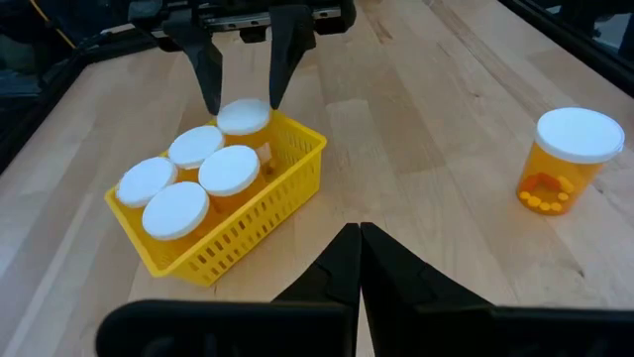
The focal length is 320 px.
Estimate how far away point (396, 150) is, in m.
0.304
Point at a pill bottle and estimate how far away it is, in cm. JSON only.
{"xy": [580, 138], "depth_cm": 19.2}
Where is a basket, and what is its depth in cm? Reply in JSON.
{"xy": [196, 261], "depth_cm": 20.3}
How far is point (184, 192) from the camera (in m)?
0.216
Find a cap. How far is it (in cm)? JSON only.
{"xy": [176, 208], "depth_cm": 20.8}
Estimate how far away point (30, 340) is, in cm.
24.1
